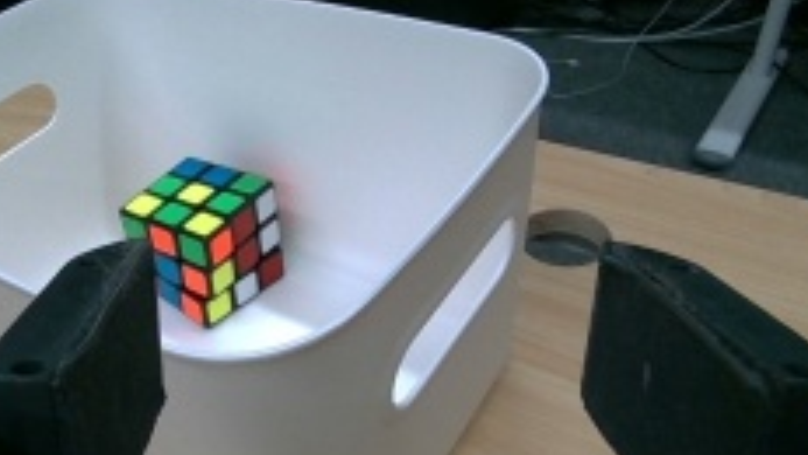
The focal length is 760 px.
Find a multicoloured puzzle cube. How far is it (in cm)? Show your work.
Position in the image: (204, 211)
Edge pixels: (166, 172), (256, 292)
Size in the image = sqrt((256 - 166)**2 + (292 - 172)**2) = 150 px
Physical size ~ 7.7 cm
Depth = focal length * physical size / size in the image = 760 * 7.7 / 150 = 39.0 cm
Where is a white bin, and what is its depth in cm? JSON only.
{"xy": [362, 103], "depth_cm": 33.8}
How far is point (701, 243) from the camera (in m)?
0.40
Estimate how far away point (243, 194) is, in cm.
37.3
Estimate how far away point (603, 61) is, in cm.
182.9
